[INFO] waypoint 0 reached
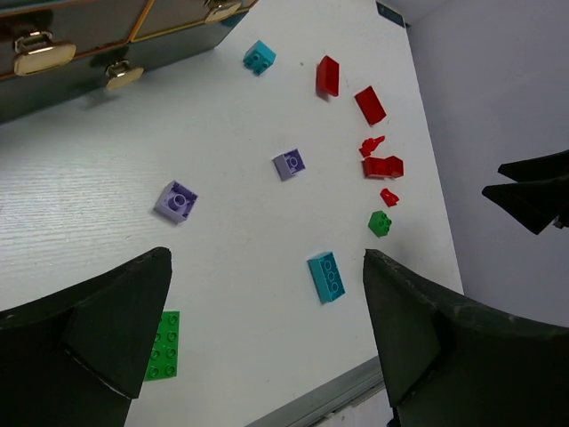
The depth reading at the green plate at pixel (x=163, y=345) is 13.5 inches.
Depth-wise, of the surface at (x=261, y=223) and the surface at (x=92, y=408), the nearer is the surface at (x=92, y=408).
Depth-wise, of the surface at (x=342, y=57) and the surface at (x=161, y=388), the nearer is the surface at (x=161, y=388).
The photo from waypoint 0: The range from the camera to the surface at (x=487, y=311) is 3.2 inches.
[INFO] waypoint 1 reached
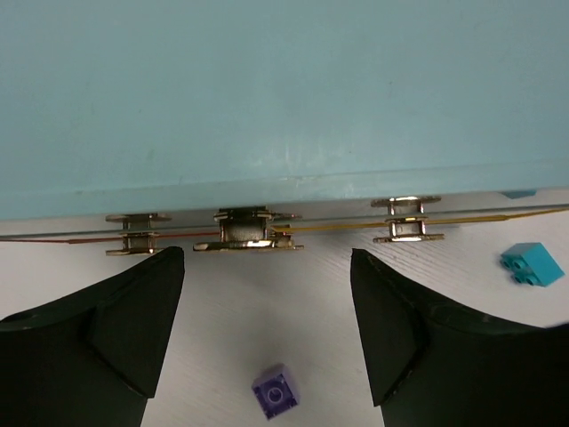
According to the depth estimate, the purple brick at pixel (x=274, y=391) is 12.1 inches from the camera.
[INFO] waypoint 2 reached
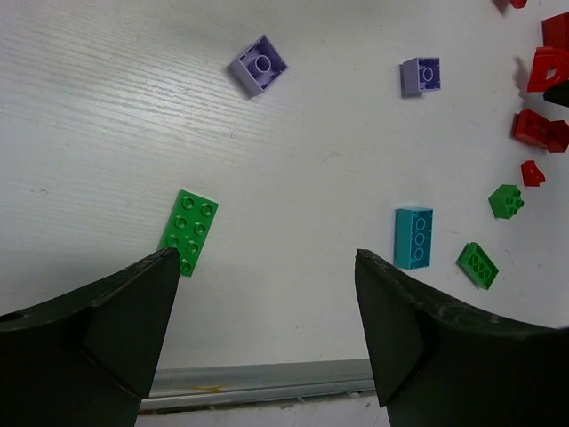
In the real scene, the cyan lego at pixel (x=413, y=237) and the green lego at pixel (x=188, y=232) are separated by 9.1 inches, point to point.
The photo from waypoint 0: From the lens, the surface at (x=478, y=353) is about 2.5 inches away.
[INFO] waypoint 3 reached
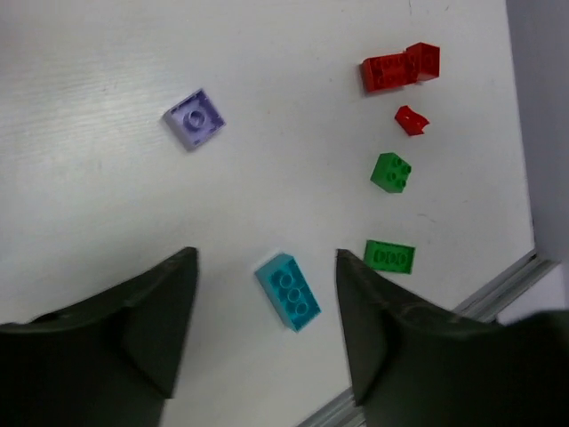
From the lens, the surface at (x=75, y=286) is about 9.6 inches away.
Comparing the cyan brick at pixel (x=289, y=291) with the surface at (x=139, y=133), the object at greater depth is the cyan brick at pixel (x=289, y=291).
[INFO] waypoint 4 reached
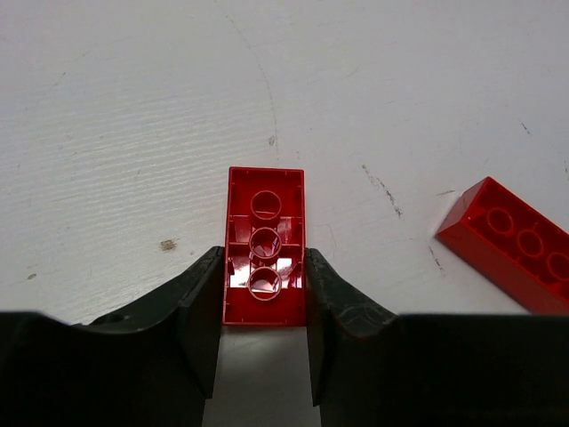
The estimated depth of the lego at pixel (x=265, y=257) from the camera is 5.3 inches.
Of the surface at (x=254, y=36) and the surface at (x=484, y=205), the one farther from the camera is the surface at (x=254, y=36).
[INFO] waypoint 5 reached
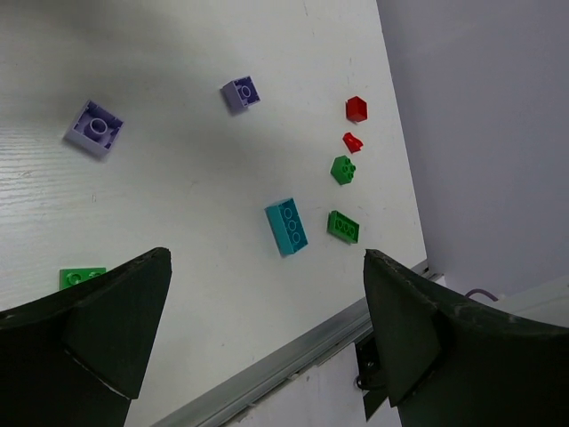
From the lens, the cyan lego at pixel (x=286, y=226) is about 16.9 inches away.
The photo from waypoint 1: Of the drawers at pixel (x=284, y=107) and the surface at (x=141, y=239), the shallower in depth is the drawers at pixel (x=284, y=107).
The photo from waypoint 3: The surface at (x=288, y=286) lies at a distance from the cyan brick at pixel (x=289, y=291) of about 0.2 inches.
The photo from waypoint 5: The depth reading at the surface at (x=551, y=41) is 24.3 inches.
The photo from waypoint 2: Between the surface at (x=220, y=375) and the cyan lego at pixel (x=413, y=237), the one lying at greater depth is the cyan lego at pixel (x=413, y=237).
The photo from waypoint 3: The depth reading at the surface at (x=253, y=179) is 12.0 inches.
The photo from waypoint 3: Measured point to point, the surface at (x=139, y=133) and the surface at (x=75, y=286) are 4.7 inches apart.
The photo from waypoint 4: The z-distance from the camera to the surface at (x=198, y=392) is 3.8 inches.
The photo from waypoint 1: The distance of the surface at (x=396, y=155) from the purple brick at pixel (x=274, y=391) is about 10.7 inches.
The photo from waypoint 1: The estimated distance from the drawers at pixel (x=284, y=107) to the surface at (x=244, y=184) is 1.0 inches.
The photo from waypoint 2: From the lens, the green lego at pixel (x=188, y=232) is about 10.9 inches away.
